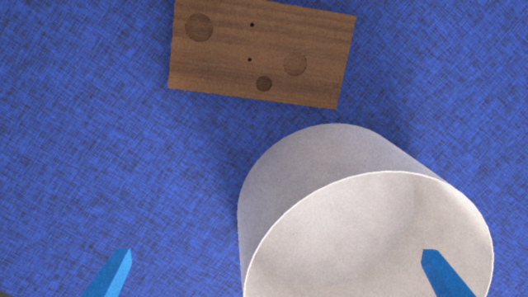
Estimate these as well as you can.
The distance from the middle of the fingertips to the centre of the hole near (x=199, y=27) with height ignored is 6 centimetres.
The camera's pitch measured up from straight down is 21 deg.
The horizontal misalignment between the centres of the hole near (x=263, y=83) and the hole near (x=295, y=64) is 4 centimetres.
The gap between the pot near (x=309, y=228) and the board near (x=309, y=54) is 2 centimetres.
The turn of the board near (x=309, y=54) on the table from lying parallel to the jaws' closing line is 9 deg.
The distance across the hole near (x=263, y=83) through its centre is 2 centimetres.
